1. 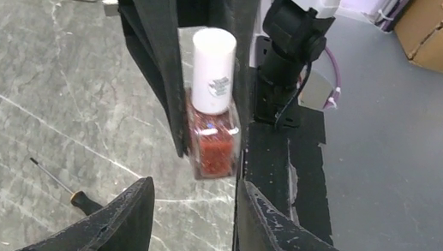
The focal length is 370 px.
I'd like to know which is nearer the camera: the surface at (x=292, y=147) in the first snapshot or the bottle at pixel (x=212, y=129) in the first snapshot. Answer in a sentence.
Comparing the surface at (x=292, y=147) in the first snapshot with the bottle at pixel (x=212, y=129) in the first snapshot, the nearer to the camera is the bottle at pixel (x=212, y=129) in the first snapshot.

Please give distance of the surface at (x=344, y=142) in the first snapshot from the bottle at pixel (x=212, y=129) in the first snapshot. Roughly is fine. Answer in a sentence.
The Euclidean distance from the surface at (x=344, y=142) in the first snapshot to the bottle at pixel (x=212, y=129) in the first snapshot measures 453 millimeters.

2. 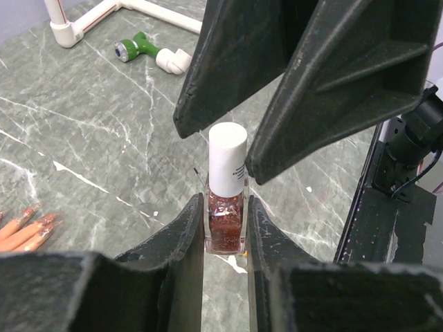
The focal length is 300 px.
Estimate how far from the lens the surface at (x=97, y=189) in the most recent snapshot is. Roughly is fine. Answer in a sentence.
The surface at (x=97, y=189) in the most recent snapshot lies at roughly 444 millimeters from the camera.

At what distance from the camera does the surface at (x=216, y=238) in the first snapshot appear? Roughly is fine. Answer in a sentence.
The camera's distance to the surface at (x=216, y=238) in the first snapshot comes out to 424 millimeters.

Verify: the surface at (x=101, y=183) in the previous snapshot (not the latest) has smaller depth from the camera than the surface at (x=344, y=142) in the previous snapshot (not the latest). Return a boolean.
True

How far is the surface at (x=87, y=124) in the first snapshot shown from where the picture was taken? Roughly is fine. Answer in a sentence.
The camera sees the surface at (x=87, y=124) in the first snapshot shown at a depth of 478 millimeters.

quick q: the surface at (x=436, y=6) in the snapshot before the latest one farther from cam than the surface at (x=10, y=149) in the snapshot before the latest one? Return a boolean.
True

